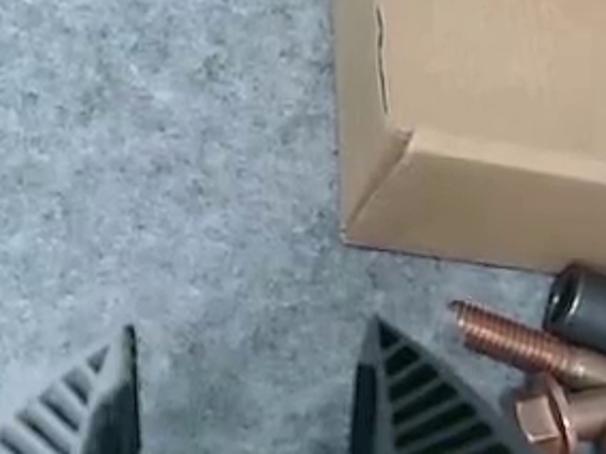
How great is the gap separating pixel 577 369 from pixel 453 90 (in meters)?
0.082

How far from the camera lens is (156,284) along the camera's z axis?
197 millimetres

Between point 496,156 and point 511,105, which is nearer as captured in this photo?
point 496,156

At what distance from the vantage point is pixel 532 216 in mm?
200

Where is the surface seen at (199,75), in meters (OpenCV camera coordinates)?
(-0.025, -0.037, 0.234)

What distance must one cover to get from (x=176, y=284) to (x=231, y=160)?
3.7 centimetres

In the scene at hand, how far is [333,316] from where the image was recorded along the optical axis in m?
0.203

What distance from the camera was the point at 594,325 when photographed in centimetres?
20.5

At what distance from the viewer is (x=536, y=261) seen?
0.711 ft

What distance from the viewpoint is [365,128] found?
20.4cm

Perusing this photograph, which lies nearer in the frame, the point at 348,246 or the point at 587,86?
the point at 348,246

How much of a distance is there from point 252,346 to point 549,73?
0.400 ft

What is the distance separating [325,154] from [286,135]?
0.034 ft

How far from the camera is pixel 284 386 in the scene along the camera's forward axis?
19.1 cm

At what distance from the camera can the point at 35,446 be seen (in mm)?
103

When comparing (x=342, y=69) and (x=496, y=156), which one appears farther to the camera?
(x=342, y=69)

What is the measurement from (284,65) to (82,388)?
14.2 cm

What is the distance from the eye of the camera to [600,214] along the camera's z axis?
19.9cm

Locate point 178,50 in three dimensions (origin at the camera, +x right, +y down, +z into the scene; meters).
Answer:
(-0.031, -0.044, 0.237)

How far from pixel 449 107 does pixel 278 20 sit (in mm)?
50

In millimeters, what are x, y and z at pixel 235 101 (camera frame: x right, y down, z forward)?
(-16, -30, 232)
